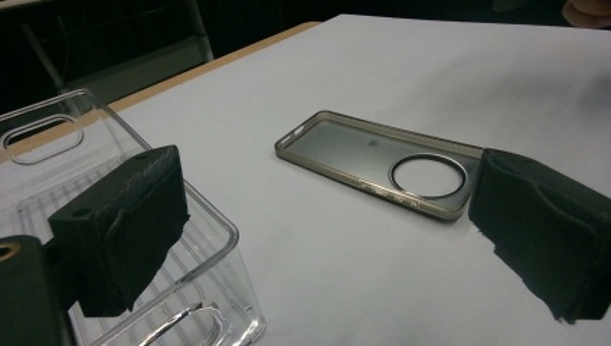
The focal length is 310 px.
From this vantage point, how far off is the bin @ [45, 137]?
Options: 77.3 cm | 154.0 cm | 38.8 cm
38.8 cm
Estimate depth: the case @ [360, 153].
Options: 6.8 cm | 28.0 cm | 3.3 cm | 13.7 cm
28.0 cm
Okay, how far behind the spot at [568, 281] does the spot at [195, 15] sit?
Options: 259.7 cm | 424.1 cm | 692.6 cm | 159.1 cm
159.1 cm
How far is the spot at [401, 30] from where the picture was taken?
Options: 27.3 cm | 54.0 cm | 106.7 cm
54.0 cm
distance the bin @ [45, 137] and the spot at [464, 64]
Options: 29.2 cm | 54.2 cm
54.2 cm
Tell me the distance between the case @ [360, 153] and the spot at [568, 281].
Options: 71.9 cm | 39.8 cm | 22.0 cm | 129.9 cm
22.0 cm
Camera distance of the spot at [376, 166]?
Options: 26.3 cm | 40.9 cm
26.3 cm
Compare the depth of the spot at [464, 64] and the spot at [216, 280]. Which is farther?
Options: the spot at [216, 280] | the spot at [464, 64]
the spot at [464, 64]
